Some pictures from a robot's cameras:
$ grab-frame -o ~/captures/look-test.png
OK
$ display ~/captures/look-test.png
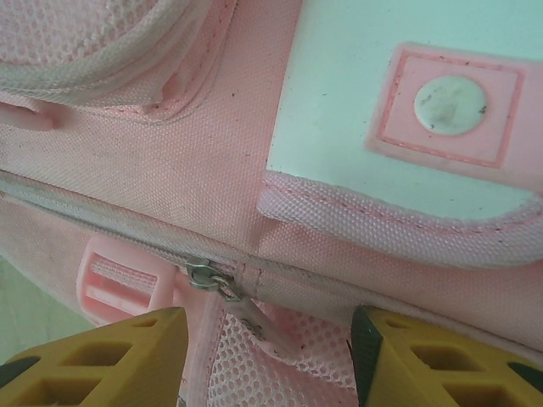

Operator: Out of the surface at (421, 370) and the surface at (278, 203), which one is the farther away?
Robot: The surface at (278, 203)
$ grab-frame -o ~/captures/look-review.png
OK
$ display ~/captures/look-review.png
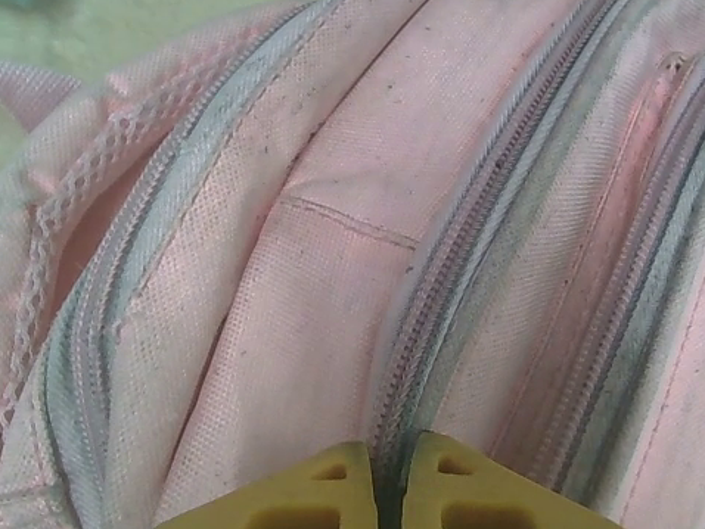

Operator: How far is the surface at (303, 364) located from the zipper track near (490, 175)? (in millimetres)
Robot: 44 mm
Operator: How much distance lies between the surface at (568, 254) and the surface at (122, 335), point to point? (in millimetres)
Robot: 75 mm
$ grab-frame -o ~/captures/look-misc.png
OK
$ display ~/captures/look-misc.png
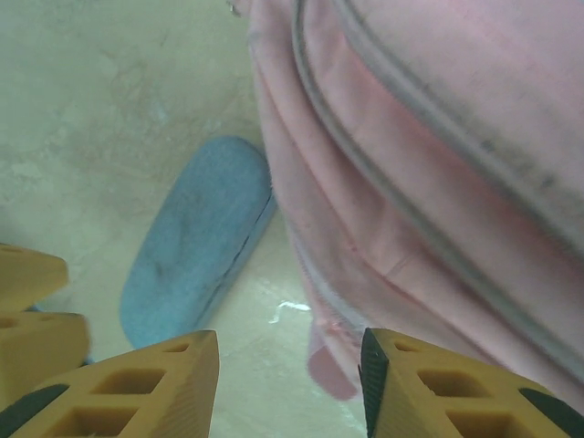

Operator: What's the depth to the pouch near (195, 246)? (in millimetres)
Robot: 228 mm
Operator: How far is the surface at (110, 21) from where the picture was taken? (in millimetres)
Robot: 279 mm
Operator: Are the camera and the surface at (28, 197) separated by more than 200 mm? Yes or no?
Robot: Yes
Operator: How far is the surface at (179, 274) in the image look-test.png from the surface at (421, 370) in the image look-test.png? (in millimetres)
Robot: 77 mm
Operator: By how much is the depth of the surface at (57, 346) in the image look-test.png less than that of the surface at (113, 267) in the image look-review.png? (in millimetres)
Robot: 29 mm
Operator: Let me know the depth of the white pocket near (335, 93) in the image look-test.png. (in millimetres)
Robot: 78 mm
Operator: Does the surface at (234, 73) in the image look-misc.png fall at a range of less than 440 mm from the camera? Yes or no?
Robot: Yes
